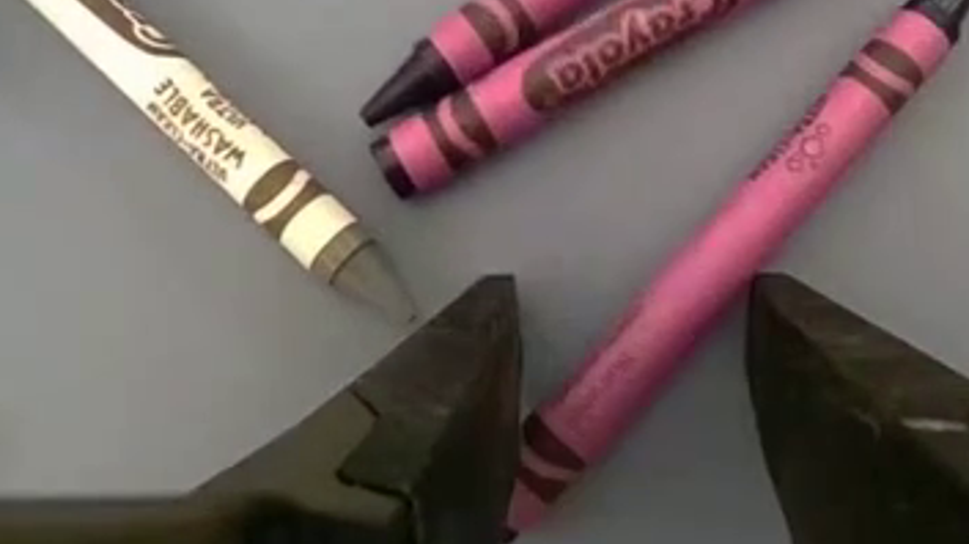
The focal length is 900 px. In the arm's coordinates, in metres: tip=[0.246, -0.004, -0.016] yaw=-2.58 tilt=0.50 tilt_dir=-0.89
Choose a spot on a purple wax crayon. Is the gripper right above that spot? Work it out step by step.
Purple wax crayon: at (492, 114)
Going straight down, the gripper lands at: (648, 322)
Offset right in the picture ≈ -0.018 m
Offset up in the picture ≈ 0.023 m
Picture right, in the arm's axes = (cos(yaw), sin(yaw)) = (cos(-2.58), sin(-2.58)) = (-0.846, -0.533)
Picture up, in the arm's axes = (-sin(yaw), cos(yaw)) = (0.533, -0.846)
Move = offset right · picture right + offset up · picture up = -0.018 · (-0.846, -0.533) + 0.023 · (0.533, -0.846) = (0.027, -0.010) m
New position = tip + move = (0.246, -0.004) + (0.027, -0.010) = (0.273, -0.014) m
Distance to move = √(0.027² + (-0.010)²) = 0.029 m
Lined up (within 0.02 m)? 0.029 ≥ 0.02, so no
